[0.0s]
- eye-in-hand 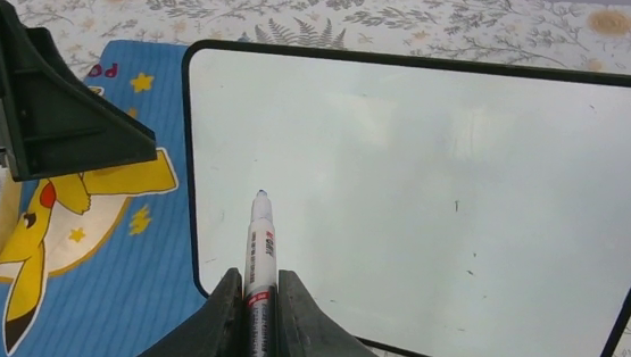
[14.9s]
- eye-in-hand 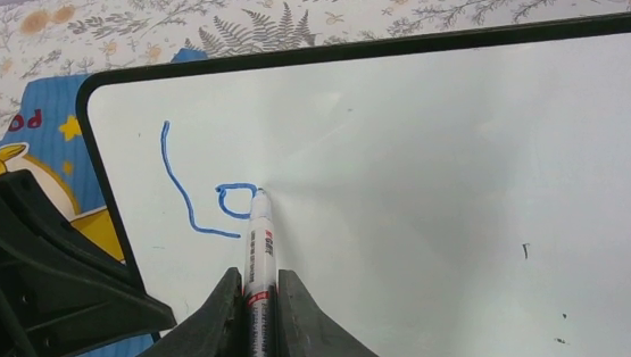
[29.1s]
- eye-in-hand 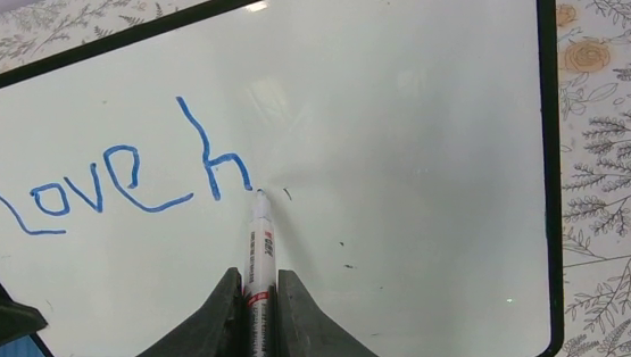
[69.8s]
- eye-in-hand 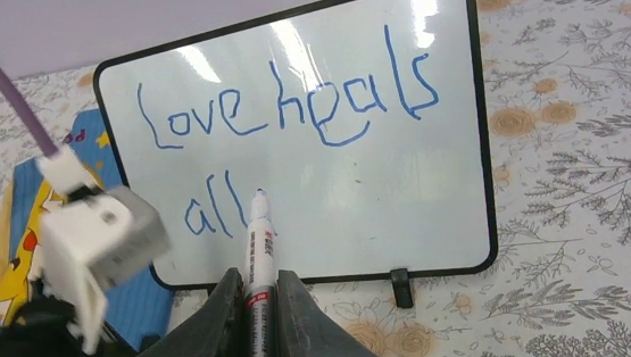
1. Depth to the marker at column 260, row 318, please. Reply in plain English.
The marker at column 260, row 318 sits 117 mm from the camera.
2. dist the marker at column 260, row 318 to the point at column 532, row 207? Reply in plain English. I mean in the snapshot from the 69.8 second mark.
The distance separating the marker at column 260, row 318 and the point at column 532, row 207 is roughly 371 mm.
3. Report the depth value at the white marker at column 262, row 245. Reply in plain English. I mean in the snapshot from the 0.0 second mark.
Relative to the camera, the white marker at column 262, row 245 sits at a depth of 161 mm.
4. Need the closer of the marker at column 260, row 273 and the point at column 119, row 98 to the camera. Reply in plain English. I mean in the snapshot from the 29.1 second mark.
When the marker at column 260, row 273 and the point at column 119, row 98 are compared by distance to the camera, the closer is the marker at column 260, row 273.
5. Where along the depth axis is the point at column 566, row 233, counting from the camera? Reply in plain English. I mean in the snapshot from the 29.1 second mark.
The point at column 566, row 233 has a depth from the camera of 314 mm.
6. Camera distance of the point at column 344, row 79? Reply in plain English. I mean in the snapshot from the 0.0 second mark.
The camera depth at the point at column 344, row 79 is 305 mm.
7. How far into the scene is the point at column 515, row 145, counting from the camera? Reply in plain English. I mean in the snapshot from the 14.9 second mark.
From the look of it, the point at column 515, row 145 is 185 mm from the camera.
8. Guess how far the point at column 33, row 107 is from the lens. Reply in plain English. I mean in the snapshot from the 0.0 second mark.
Seen from the camera, the point at column 33, row 107 lies at a depth of 284 mm.
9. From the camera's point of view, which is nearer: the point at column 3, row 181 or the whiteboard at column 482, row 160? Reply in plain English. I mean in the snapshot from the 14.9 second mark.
Looking at the point at column 3, row 181 and the whiteboard at column 482, row 160, the camera sits closer to the whiteboard at column 482, row 160.
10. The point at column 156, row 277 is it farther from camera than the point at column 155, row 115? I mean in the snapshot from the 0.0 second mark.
Nope
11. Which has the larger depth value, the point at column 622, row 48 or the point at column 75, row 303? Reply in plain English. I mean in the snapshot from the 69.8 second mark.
Between the point at column 622, row 48 and the point at column 75, row 303, the one lying at greater depth is the point at column 622, row 48.
